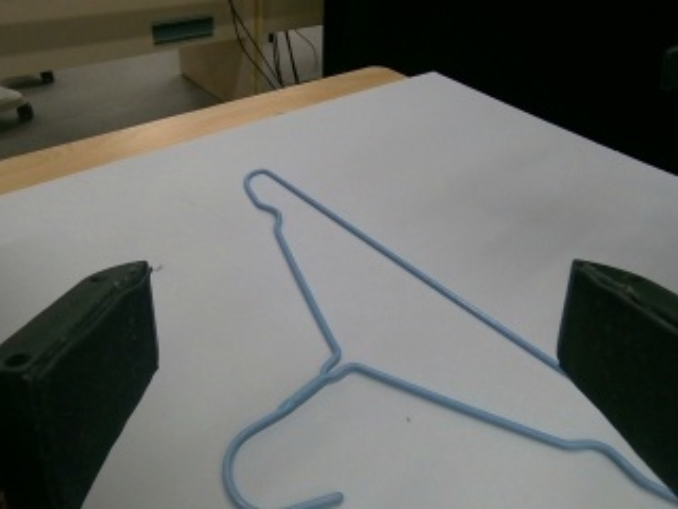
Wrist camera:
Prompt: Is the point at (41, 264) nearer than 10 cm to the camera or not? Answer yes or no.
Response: no

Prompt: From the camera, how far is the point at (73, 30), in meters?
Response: 1.218 m or so.

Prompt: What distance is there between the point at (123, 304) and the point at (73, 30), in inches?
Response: Estimated: 58.2 in.

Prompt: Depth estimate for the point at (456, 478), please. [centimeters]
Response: The point at (456, 478) sits about 23.7 cm away.

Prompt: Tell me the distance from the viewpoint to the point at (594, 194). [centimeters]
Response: 46.3 cm.

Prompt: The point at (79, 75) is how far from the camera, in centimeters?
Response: About 188.9 cm from the camera.

